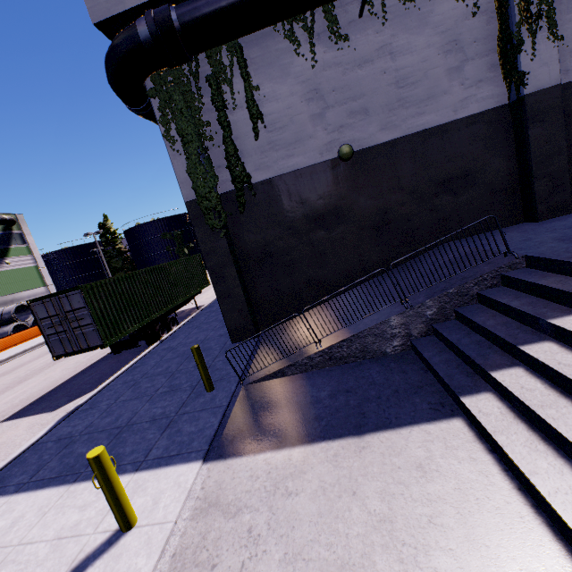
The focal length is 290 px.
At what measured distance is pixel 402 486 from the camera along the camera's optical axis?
3.40m

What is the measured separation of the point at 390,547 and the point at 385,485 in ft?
2.22

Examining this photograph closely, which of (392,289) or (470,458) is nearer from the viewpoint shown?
(470,458)

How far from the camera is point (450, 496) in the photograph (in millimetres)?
3148

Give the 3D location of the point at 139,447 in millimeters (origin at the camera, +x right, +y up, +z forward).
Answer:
(-2844, -3140, 5566)

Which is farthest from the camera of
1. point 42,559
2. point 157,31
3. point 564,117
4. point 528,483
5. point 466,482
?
point 564,117

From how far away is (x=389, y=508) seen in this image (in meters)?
3.20

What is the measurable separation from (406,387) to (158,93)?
10045 mm

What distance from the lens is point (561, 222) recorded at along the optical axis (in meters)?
7.46

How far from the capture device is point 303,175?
29.7 ft

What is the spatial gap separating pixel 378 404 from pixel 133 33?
33.4 feet

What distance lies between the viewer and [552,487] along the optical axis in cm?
274

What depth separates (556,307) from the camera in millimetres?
4469

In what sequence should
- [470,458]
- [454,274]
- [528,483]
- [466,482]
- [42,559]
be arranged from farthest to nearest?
1. [454,274]
2. [42,559]
3. [470,458]
4. [466,482]
5. [528,483]

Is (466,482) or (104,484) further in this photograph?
(104,484)

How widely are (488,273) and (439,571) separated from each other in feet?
16.9

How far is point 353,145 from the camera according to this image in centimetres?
876

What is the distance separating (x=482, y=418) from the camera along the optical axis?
3738 millimetres

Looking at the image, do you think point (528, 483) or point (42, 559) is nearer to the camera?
point (528, 483)

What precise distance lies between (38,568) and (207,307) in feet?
47.2

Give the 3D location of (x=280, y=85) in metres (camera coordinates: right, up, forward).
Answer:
(-0.17, 6.02, 8.58)

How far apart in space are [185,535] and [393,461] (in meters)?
2.80

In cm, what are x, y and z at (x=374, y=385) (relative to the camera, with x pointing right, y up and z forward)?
(170, -190, 546)
